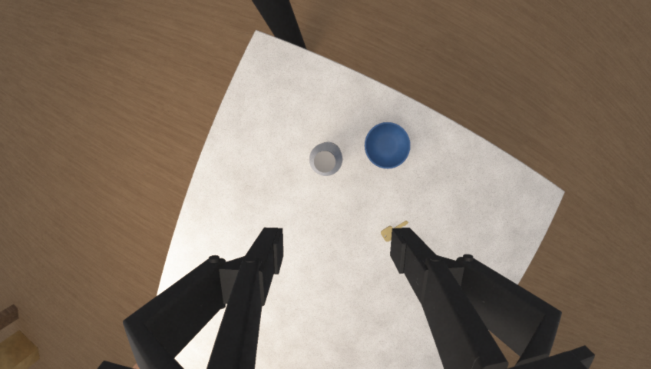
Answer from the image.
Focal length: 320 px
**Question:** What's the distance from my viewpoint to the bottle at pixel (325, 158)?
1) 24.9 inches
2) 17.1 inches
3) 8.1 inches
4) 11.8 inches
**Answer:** 2

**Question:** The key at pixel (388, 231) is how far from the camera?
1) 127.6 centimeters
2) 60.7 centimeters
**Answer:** 2

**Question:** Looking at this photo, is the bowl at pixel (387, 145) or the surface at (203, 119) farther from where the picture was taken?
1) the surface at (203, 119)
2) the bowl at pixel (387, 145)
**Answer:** 1

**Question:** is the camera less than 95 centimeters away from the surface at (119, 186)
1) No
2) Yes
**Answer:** 1

